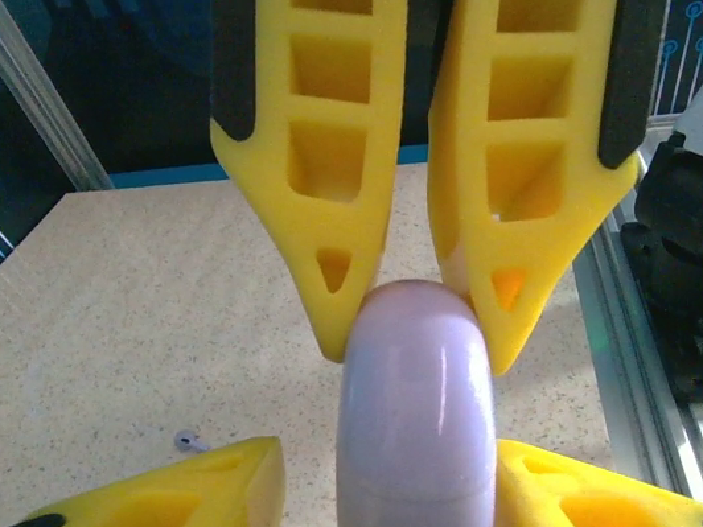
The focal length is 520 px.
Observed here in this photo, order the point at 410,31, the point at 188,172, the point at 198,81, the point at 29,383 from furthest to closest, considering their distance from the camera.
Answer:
the point at 188,172 → the point at 198,81 → the point at 29,383 → the point at 410,31

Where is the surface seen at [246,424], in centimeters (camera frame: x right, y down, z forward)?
(-8.7, 13.4, 42.6)

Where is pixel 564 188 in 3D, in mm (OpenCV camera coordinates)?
(29, -10, 69)

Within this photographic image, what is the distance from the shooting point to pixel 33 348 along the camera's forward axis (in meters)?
0.553

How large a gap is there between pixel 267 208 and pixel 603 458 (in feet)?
1.176

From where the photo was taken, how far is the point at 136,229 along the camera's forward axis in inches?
27.11

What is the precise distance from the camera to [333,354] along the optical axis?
76 mm

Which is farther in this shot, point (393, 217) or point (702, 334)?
point (393, 217)

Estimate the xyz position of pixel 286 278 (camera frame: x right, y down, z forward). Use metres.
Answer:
(-0.069, 0.016, 0.555)

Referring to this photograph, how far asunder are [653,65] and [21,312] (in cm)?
68.9

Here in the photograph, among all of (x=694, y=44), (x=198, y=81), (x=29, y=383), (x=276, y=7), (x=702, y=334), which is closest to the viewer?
(x=276, y=7)

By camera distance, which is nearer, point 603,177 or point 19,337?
point 603,177

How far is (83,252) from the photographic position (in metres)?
0.671

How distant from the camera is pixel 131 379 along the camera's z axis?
0.491 m

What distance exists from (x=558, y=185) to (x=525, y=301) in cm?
1.7

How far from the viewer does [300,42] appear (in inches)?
2.68

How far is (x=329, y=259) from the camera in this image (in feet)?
0.241

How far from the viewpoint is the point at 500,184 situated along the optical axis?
80 millimetres

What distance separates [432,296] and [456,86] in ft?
0.094

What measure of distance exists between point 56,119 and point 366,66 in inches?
32.89

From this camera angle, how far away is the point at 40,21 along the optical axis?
686mm

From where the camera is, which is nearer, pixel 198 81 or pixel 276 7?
pixel 276 7

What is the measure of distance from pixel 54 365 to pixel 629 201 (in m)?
0.619
